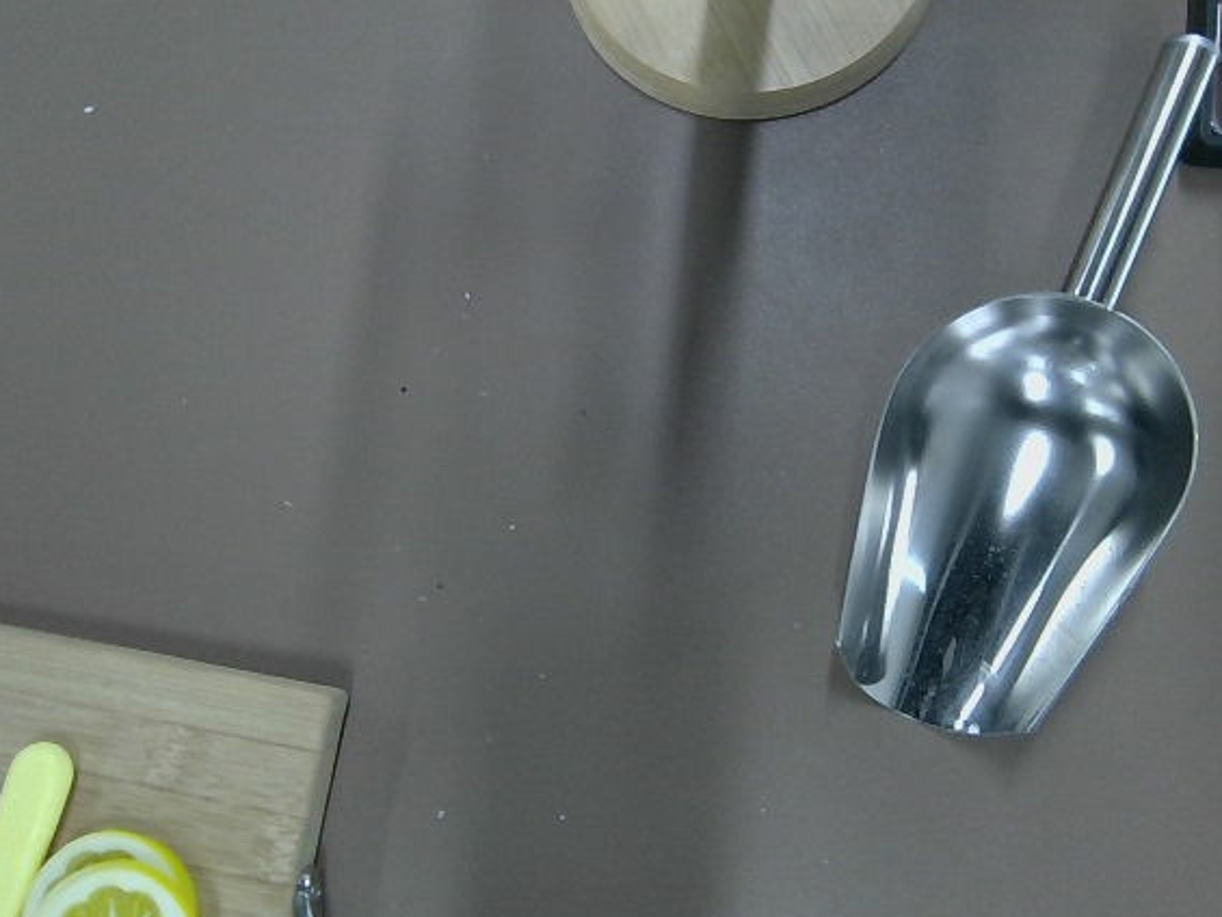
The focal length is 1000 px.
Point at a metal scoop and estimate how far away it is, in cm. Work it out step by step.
Pixel: (1034, 444)
Endpoints: (958, 320), (1193, 461)
Span in pixels = sqrt((1193 - 958)^2 + (461 - 320)^2) = 274 px
Actual span: about 8.5 cm
Distance from the camera = focal length * actual span / span in pixels = 1000 * 8.5 / 274 = 31.0 cm
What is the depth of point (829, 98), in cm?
38.6
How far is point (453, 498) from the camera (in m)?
0.37
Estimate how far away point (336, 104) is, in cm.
40.4
